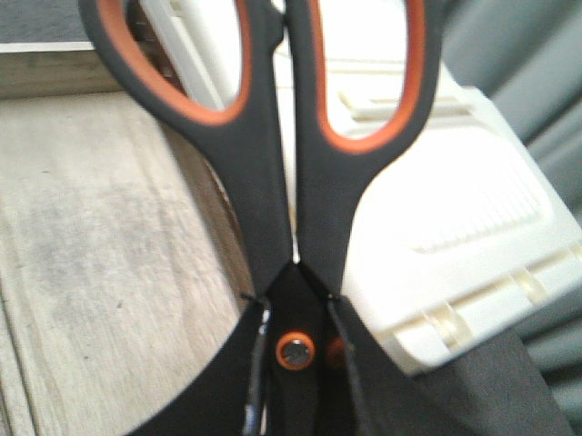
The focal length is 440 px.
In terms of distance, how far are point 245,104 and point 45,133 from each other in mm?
326

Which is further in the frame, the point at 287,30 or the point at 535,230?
the point at 535,230

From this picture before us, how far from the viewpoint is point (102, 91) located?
39.8cm

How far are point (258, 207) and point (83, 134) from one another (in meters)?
0.324

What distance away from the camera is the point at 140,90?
8.8cm

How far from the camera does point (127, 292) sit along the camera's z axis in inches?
12.59

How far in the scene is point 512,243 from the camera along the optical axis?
292 mm

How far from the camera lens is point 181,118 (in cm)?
9.0

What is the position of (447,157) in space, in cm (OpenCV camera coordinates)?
(10.9, -3.6, 31.7)

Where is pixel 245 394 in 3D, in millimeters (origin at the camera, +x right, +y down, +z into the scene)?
(-8, 30, 73)

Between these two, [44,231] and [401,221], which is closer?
[401,221]

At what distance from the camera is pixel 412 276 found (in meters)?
0.236

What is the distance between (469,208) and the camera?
29.4 cm

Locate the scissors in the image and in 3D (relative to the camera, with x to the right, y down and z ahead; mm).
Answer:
[274,163], at (-4, -10, 95)

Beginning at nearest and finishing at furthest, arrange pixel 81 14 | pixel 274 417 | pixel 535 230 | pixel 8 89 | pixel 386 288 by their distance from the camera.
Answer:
pixel 81 14, pixel 274 417, pixel 386 288, pixel 535 230, pixel 8 89

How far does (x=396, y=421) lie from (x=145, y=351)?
0.272 meters

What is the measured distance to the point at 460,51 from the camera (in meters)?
0.639

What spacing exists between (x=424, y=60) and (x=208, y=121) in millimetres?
47
